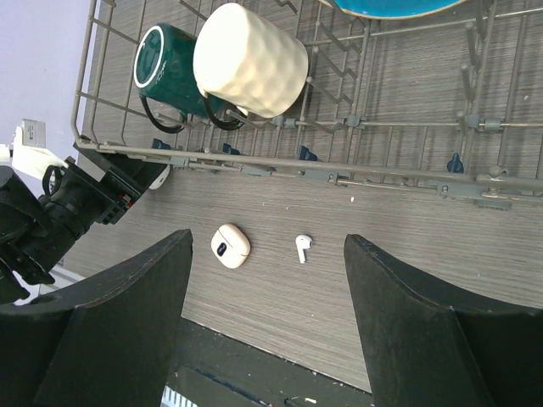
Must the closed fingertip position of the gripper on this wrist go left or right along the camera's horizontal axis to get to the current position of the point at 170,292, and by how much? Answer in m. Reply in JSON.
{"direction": "left", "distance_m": 0.035}

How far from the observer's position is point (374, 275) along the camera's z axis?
0.108 m

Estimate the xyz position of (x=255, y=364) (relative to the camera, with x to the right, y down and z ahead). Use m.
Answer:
(-0.020, 0.193, 0.396)

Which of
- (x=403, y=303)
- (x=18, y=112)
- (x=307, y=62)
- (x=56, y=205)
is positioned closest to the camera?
(x=403, y=303)

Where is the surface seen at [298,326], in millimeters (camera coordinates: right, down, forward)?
(29, 139, 371)

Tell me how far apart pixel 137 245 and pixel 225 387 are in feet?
0.845

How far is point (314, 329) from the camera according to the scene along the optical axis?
361mm

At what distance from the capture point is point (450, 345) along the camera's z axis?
62mm

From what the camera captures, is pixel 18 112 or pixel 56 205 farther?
pixel 18 112

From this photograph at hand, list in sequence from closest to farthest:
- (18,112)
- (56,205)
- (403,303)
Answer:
(403,303)
(56,205)
(18,112)

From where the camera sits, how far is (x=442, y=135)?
12.21 inches

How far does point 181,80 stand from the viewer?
1.174 feet

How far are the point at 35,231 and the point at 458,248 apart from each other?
16.38 inches

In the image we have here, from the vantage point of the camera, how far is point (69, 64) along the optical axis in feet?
2.301

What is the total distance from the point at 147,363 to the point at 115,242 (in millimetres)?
524

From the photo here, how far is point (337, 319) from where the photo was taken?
13.71 inches

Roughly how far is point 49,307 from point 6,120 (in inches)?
29.37

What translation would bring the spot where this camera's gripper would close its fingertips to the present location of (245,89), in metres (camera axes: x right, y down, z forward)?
(-0.023, -0.124, 0.160)

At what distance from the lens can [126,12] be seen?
2.017ft

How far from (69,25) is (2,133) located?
26.8 cm

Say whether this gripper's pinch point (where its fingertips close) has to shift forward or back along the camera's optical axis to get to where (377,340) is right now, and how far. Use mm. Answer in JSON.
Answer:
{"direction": "back", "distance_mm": 44}

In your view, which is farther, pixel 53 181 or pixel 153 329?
pixel 53 181

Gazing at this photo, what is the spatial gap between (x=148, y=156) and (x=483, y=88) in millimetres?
339

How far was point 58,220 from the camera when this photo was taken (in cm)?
36.4

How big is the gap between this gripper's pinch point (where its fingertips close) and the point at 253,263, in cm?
26.9

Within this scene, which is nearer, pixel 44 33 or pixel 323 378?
pixel 323 378

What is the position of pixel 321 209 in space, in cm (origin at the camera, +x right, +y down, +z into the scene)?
(5.5, 0.7, 36.9)
